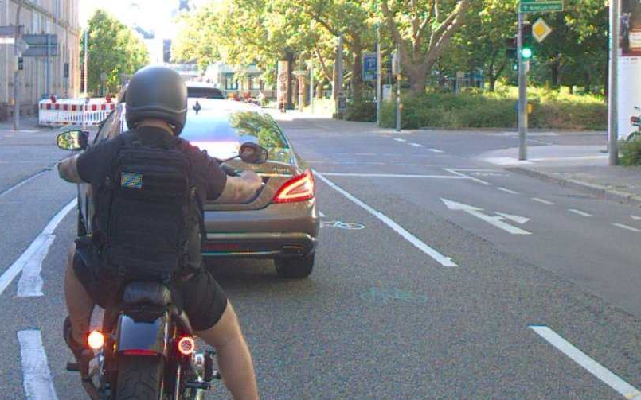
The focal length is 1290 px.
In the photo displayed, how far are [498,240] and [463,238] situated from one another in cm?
41

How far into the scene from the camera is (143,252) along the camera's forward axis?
4.84 meters

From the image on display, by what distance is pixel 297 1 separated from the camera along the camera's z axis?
233 feet

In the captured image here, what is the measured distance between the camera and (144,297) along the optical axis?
481 centimetres

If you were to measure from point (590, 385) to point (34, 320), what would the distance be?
3690 mm

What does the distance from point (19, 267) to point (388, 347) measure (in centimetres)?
449

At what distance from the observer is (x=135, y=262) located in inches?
190

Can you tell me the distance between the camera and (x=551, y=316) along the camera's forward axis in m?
9.13

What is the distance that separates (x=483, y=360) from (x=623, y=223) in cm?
917

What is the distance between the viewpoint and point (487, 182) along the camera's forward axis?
77.4ft

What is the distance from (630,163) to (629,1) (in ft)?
25.2

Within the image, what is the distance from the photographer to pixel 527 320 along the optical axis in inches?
359

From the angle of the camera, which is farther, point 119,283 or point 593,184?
point 593,184

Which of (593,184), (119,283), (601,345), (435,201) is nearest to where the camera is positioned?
(119,283)

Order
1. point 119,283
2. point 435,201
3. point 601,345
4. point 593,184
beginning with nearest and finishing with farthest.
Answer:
point 119,283 < point 601,345 < point 435,201 < point 593,184

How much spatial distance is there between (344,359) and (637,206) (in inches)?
502

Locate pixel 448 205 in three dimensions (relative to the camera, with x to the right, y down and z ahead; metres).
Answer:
(1.78, 0.07, 18.19)

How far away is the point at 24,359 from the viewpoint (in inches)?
289

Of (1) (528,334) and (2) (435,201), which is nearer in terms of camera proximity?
(1) (528,334)

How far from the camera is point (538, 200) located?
19875 millimetres

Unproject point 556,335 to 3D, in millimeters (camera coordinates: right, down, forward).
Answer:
(1517, 830, 8572)

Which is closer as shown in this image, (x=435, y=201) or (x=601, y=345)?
(x=601, y=345)

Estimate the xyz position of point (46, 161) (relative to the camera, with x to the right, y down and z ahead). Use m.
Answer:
(-6.07, -0.81, 28.18)
